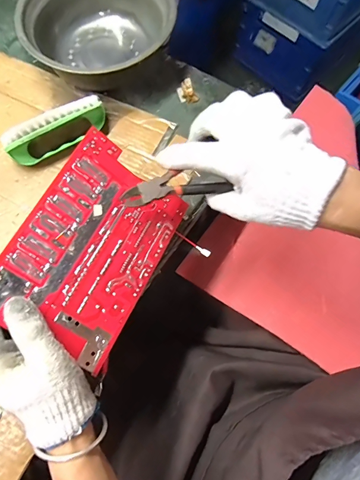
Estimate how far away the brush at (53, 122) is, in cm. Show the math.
Edge pixels: (7, 154), (103, 106)
True span across the line of sight: about 12.6 cm
Apparent span = sqrt((103 - 7)^2 + (154 - 106)^2) = 107 px
Focal length: about 330 px
Depth = focal length * true span / apparent span = 330 * 12.6 / 107 = 38.9 cm
